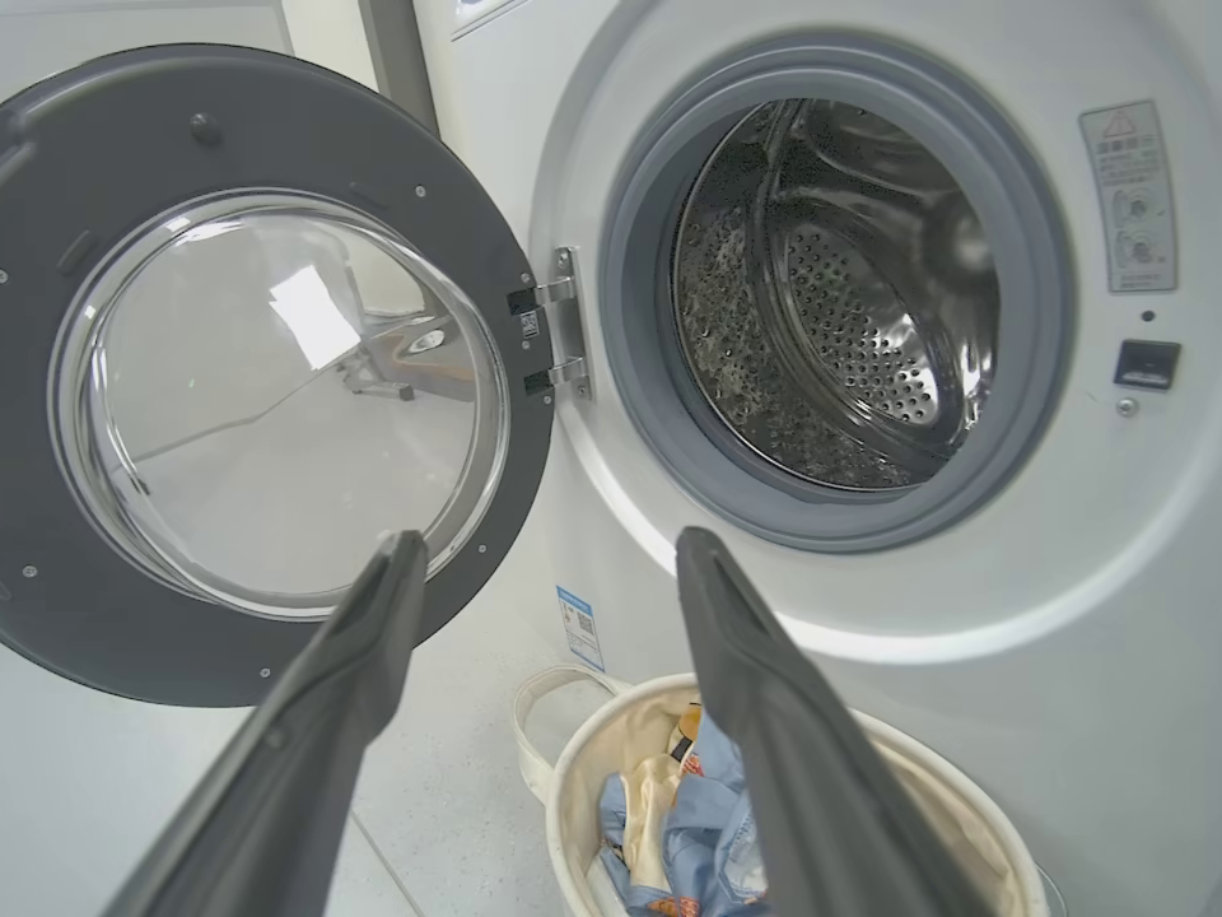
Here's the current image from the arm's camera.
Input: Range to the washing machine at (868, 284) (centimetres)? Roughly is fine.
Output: about 68 centimetres
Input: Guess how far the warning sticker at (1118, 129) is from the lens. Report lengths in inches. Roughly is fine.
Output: about 10 inches
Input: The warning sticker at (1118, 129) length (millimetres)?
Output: about 81 millimetres
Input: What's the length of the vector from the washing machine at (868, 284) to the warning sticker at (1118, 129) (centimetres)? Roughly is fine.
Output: about 44 centimetres
